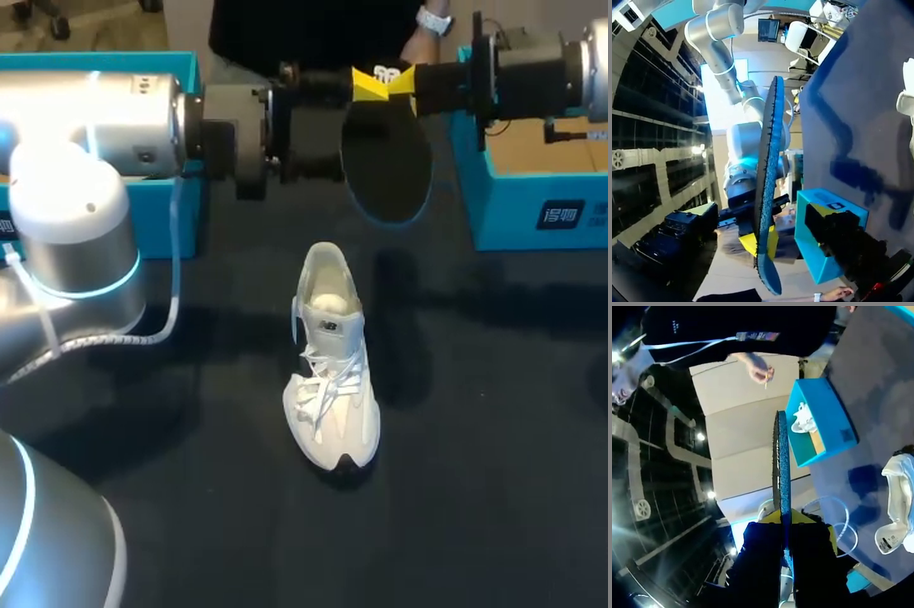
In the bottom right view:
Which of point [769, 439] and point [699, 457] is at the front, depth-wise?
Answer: The nearer one is point [769, 439].
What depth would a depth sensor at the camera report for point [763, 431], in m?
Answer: I'd estimate 2.14 metres.
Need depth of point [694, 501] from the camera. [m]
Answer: The camera is 4.76 metres from point [694, 501].
